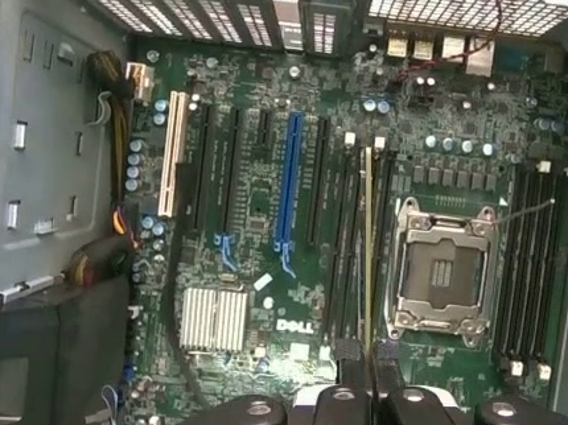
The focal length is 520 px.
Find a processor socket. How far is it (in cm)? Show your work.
Location: (444, 254)
Edge pixels: (435, 332), (448, 215)
Apparent span = √((448 - 435)² + (332 - 215)²) = 118 px
Real span ≈ 8.4 cm
Depth = focal length × real span / apparent span = 520 × 8.4 / 118 = 37.0 cm
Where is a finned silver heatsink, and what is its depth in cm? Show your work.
Location: (212, 313)
Edge pixels: (181, 318), (244, 322)
Apparent span = √((244 - 181)² + (322 - 318)²) = 63 px
Real span ≈ 4.4 cm
Depth = focal length × real span / apparent span = 520 × 4.4 / 63 = 36.3 cm
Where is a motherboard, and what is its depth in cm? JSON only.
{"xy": [276, 188], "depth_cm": 37.0}
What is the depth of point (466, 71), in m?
0.341
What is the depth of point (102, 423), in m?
0.275
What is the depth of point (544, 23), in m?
0.305
